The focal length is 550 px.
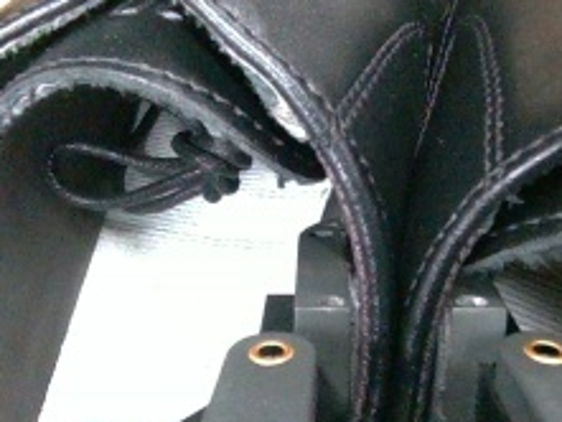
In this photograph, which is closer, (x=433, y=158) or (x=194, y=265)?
(x=433, y=158)

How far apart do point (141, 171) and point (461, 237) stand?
14.4cm

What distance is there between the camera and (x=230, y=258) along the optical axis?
0.184m

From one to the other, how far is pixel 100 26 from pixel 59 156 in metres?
0.097

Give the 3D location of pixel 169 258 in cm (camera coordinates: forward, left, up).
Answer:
(19.2, 3.7, -1.6)

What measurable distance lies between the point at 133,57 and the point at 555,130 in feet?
0.201

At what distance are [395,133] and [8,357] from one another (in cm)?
14.5

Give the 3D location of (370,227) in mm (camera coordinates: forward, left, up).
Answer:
(82, -13, -3)

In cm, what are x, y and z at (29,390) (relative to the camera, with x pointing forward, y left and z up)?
(18.5, 8.1, -5.9)

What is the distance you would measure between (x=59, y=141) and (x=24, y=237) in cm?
3.2

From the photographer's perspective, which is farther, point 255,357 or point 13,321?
point 13,321

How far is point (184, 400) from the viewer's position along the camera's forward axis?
17.4 centimetres

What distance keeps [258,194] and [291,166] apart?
98mm

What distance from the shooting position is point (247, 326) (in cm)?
17.4

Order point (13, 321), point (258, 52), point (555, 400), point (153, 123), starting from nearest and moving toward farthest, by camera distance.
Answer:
1. point (555, 400)
2. point (258, 52)
3. point (13, 321)
4. point (153, 123)

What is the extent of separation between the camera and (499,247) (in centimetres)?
7.5

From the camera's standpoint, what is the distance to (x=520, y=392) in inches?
2.49

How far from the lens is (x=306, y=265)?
8.7 cm

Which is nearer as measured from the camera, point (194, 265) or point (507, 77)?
point (507, 77)

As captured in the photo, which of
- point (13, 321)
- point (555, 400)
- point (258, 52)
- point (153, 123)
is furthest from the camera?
point (153, 123)

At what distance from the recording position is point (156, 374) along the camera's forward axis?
180 millimetres

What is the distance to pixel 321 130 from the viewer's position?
3.19 inches

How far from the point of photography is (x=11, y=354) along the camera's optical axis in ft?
0.585
